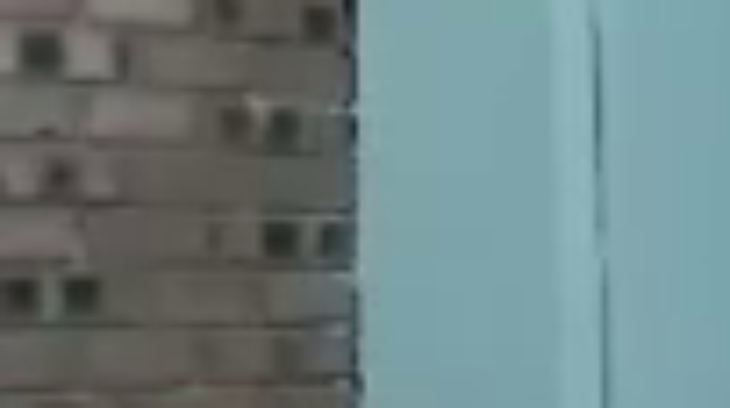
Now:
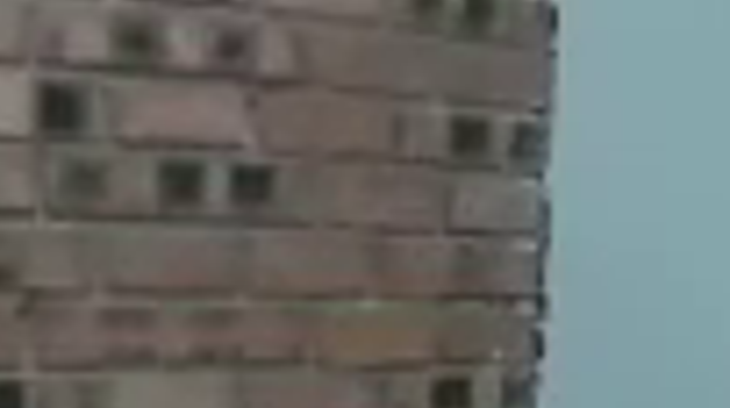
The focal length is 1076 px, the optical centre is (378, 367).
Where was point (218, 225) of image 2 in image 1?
[53, 330]
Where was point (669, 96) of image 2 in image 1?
[439, 196]
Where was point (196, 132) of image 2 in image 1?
[32, 252]
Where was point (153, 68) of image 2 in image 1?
out of view
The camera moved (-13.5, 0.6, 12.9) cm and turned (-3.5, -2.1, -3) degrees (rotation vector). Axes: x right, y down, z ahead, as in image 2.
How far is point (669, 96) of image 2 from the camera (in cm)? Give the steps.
Same point in image 1: (439, 196)
Lens distortion: too large to triangulate
Depth by eye ≈ 85.8 cm
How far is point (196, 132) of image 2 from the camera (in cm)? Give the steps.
Same point in image 1: (32, 252)
Lens distortion: too large to triangulate
Depth by eye ≈ 86.5 cm
